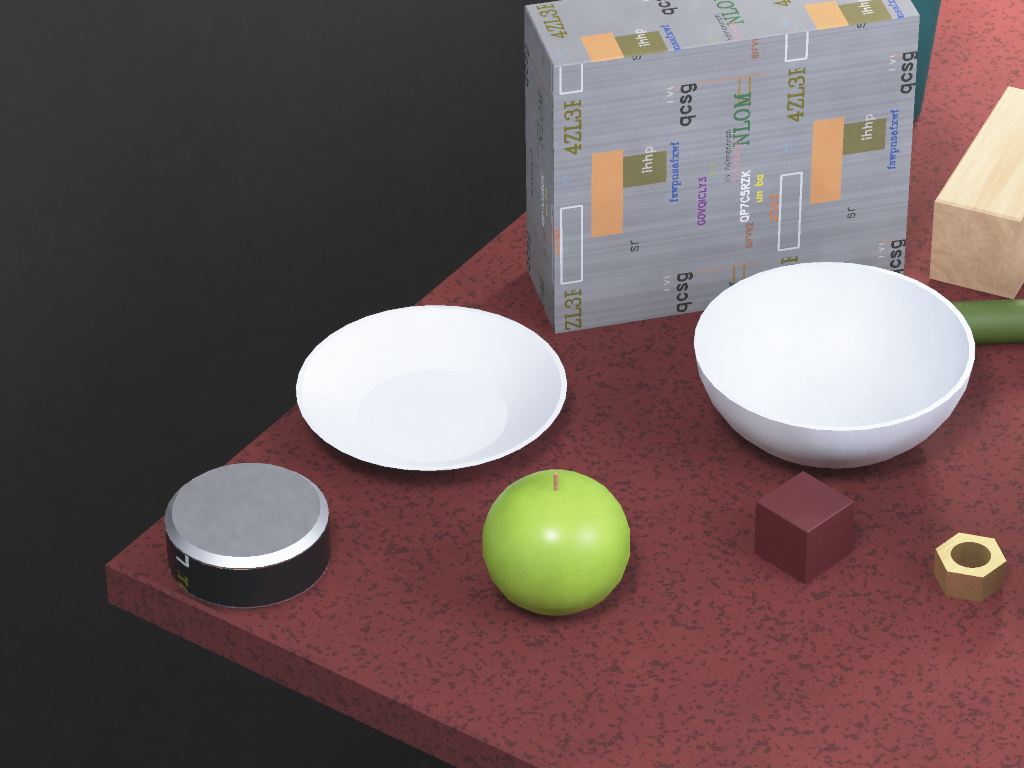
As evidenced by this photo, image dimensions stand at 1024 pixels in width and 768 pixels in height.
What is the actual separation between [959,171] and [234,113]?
0.535 metres

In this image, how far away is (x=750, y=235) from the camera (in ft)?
7.079

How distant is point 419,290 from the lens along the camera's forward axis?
278.1 cm

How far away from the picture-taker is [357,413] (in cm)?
210.5

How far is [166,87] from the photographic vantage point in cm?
242.2

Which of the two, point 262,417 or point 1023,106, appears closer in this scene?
point 1023,106

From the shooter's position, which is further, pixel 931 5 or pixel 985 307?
pixel 931 5

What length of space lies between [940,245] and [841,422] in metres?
0.150

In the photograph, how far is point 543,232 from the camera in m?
2.153

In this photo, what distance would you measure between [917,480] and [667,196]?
21.4cm

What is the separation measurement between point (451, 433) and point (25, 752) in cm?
58.8

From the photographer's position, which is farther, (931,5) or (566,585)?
(931,5)

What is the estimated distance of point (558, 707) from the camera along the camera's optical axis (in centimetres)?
192.1

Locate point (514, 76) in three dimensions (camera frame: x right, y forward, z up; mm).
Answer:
(2, 2789, 223)

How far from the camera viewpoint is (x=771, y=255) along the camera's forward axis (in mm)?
2170

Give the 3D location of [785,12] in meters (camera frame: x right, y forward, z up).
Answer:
(0.149, 2.098, 0.202)

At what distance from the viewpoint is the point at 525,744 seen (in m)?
1.899
